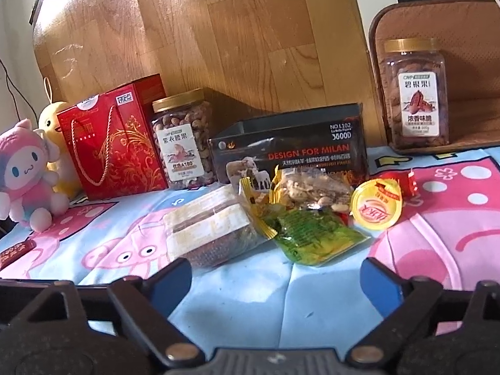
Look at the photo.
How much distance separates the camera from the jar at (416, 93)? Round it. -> 40 centimeters
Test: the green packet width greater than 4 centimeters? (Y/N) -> Y
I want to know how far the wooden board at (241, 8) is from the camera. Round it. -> 48 centimeters
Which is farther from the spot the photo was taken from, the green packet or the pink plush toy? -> The pink plush toy
